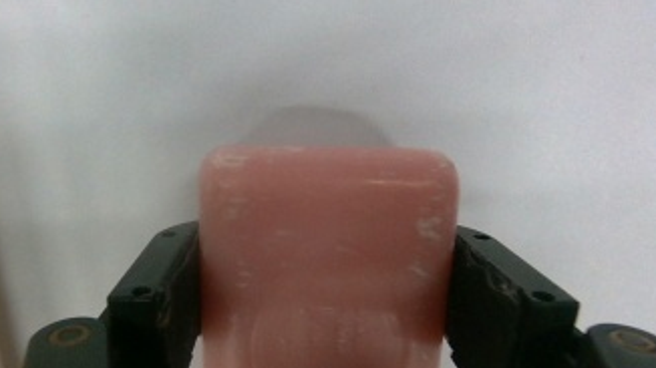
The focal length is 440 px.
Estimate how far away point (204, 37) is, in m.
0.103
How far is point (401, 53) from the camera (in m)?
0.108
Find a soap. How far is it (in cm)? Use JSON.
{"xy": [329, 306], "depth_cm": 8.0}
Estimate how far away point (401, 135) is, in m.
0.113
